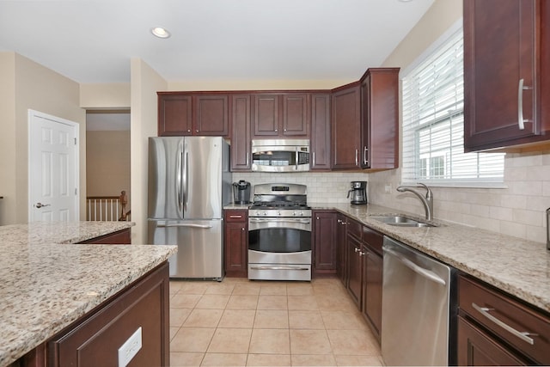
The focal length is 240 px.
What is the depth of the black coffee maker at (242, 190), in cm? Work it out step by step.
Edge pixels: (241, 179), (241, 204)
Physical size ≈ 35.9 cm
Size in the image = 204 - 179 = 25 px
Depth = focal length · physical size / size in the image = 240 · 35.9 / 25 = 344.6 cm
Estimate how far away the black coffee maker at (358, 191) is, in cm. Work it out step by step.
Edge pixels: (356, 181), (357, 204)
Physical size ≈ 32.9 cm
Size in the image = √((357 - 356)² + (204 - 181)²) = 23 px
Depth = focal length · physical size / size in the image = 240 · 32.9 / 23 = 343.3 cm
